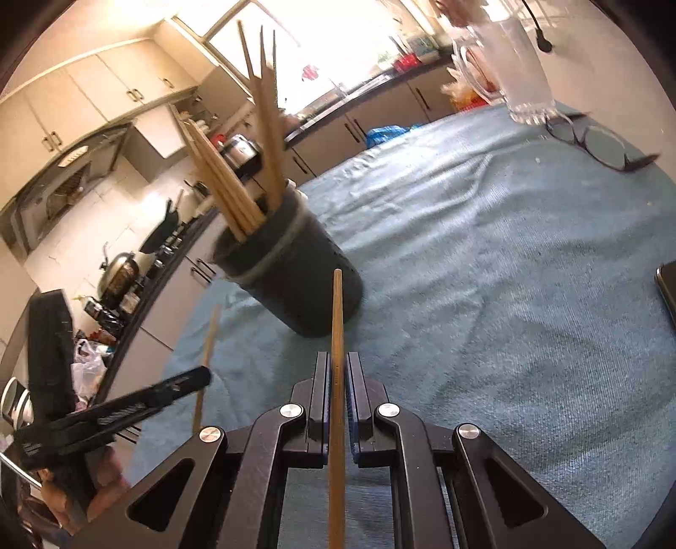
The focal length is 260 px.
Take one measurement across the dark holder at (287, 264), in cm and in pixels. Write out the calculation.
Physical size ≈ 6.7 cm
Edge pixels: (254, 297), (333, 241)
Size in the image = √((333 - 254)² + (297 - 241)²) = 97 px
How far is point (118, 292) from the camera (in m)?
0.892
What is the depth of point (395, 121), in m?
1.081
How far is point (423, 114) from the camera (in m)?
1.011
